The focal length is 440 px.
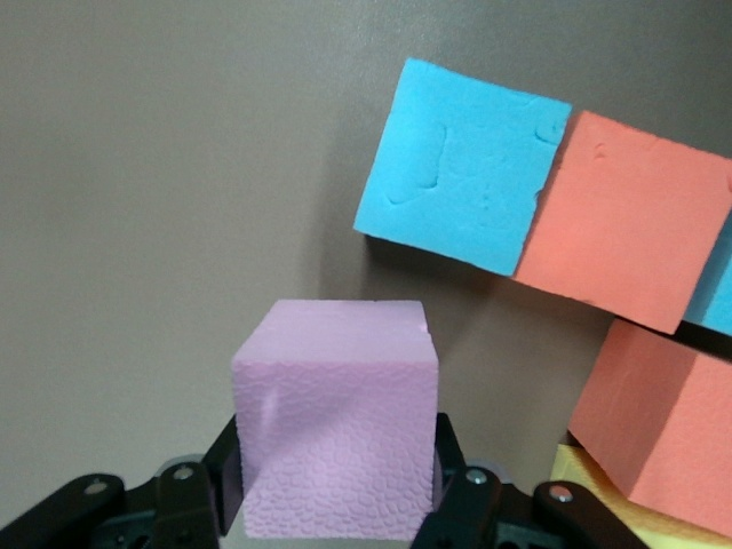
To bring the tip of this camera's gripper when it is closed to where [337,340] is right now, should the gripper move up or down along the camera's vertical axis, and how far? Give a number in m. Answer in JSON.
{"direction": "up", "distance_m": 0.043}

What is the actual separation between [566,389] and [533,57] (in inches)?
6.20

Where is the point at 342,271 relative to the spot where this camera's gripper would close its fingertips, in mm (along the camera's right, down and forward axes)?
(-3, -66, 53)

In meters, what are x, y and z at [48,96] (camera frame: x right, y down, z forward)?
(-0.158, -0.090, 0.216)

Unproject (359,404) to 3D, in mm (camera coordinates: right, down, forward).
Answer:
(-3, 35, 125)

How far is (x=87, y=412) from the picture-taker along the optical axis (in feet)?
0.770

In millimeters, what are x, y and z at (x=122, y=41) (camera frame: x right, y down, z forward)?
(-118, -114, 210)

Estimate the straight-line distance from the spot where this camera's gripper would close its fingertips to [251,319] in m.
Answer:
0.087

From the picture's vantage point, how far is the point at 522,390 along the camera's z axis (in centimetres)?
21.9

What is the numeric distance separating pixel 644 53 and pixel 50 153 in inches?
11.24

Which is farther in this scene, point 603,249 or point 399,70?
point 399,70

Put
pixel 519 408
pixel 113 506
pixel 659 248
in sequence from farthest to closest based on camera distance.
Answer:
pixel 519 408 > pixel 659 248 > pixel 113 506

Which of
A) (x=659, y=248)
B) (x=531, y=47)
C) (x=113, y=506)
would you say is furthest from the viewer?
(x=531, y=47)

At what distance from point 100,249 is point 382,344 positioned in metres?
0.170

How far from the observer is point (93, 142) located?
21.7 cm

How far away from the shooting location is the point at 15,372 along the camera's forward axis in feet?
0.769

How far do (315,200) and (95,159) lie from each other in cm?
11.2

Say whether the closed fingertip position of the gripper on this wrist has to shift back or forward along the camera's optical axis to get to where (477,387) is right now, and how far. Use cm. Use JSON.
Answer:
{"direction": "forward", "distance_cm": 5.6}

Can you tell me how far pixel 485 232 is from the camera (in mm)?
153

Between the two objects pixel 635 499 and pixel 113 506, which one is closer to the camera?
pixel 113 506

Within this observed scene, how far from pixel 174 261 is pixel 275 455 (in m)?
0.131

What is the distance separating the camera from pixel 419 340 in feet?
0.458

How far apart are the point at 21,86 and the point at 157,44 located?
0.237 feet

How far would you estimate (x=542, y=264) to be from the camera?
152mm

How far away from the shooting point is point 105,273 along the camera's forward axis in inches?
8.85

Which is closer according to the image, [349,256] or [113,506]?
[113,506]

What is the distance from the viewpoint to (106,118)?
0.215 meters
